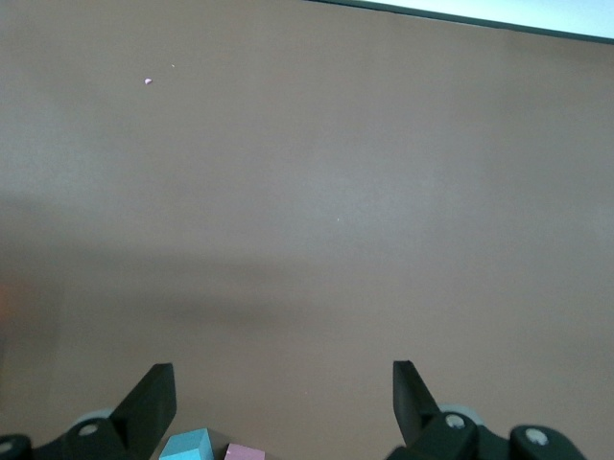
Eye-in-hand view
depth of the spot at x=331, y=53
Roughly is fine. Answer in a sentence.
=> The range from the camera to the spot at x=331, y=53 is 585 millimetres.
Camera distance of the spot at x=337, y=305? Roughly is fine. Tell me briefly.
=> The depth of the spot at x=337, y=305 is 593 millimetres.
Work out how far the spot at x=377, y=381 is from the camera's viewpoint. Roughly is fine. Tell me briefly.
=> The spot at x=377, y=381 sits 597 millimetres from the camera.
Guess how far the spot at x=172, y=307 is from the lens. Roughly is fine. Answer in a sentence.
=> The estimated depth of the spot at x=172, y=307 from the camera is 586 millimetres.
What distance separates the spot at x=257, y=138 from the camera? Roughly is fine. Answer in a sentence.
=> Along the camera's viewing axis, the spot at x=257, y=138 is 584 millimetres out.
1000 millimetres — is the spot at x=445, y=351 closer than that to the camera?
=> yes
What distance separates the spot at x=586, y=169 from the camera? Roughly is fine. Answer in a sentence.
=> The estimated depth of the spot at x=586, y=169 from the camera is 597 millimetres.
